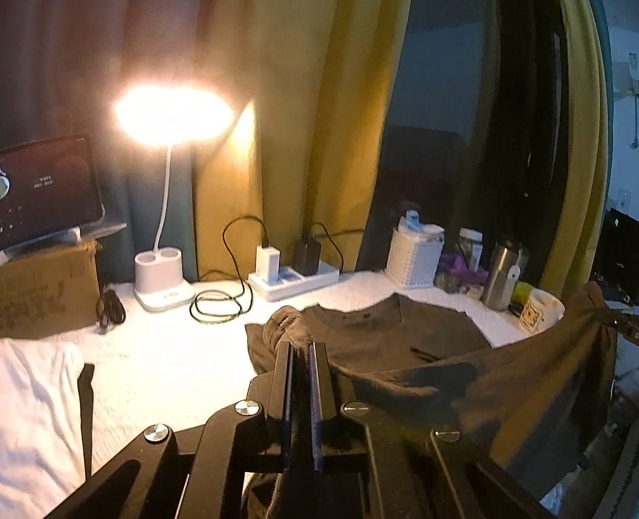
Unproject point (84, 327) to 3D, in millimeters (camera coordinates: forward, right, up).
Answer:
(339, -365, -101)

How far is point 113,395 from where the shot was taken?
25.6 cm

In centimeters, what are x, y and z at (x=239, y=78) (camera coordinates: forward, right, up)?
(37.2, -11.6, 27.7)

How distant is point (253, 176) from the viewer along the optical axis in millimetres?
469

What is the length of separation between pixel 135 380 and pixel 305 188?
46.2cm

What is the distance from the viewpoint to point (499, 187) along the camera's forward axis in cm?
106.4

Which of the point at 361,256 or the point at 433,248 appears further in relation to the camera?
the point at 361,256

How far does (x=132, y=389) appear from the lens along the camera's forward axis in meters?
0.275

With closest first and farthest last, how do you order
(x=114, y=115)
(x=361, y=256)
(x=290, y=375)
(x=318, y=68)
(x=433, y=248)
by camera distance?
(x=290, y=375)
(x=114, y=115)
(x=318, y=68)
(x=433, y=248)
(x=361, y=256)

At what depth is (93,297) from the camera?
0.340 metres

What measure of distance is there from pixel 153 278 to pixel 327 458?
484 millimetres

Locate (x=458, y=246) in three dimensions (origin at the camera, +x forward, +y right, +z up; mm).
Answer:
(725, 375, 40)

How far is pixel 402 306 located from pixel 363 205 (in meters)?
0.216

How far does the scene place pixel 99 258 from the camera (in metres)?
0.424

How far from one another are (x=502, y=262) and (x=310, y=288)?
0.427 m

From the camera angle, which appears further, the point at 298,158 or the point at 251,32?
the point at 298,158

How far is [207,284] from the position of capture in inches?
21.37

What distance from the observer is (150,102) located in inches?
11.66

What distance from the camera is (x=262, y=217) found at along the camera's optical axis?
524mm

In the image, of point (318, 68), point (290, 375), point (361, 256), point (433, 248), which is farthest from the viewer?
point (361, 256)

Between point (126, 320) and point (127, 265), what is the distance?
0.123m

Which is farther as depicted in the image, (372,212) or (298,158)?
(372,212)

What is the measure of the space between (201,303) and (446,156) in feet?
2.643
